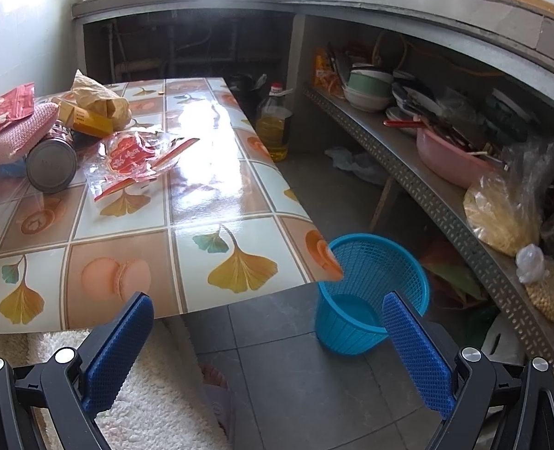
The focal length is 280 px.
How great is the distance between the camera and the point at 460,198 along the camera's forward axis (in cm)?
53.8

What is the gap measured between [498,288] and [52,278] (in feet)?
2.078

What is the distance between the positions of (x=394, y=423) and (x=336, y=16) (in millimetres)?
1118

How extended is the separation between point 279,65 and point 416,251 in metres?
1.242

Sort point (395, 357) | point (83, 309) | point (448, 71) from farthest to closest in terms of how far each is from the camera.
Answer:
point (448, 71) > point (395, 357) > point (83, 309)

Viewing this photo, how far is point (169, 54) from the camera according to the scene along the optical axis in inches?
51.27

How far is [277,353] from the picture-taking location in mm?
632

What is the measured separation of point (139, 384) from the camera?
0.532 feet

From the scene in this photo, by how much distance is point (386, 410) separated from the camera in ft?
1.737

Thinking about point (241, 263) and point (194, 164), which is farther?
point (194, 164)

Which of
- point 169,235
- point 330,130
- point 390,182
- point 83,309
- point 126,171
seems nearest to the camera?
point 83,309

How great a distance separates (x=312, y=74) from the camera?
1.056m

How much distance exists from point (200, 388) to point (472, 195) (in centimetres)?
59.2

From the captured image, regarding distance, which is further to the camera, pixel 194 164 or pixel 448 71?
pixel 448 71

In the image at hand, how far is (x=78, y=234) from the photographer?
0.709 ft

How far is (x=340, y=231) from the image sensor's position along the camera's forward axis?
962mm

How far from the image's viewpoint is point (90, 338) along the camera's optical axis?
7.3 cm

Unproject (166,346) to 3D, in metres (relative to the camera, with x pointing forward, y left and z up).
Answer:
(0.213, 0.093, -0.104)

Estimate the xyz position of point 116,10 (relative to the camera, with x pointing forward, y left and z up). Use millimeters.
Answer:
(820, 699, 937)

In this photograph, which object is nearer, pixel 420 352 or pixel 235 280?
pixel 420 352

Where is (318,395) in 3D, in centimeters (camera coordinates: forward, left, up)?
(55.7, -9.5, -38.8)

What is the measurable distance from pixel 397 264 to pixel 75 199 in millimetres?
645

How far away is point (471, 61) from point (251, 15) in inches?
43.19
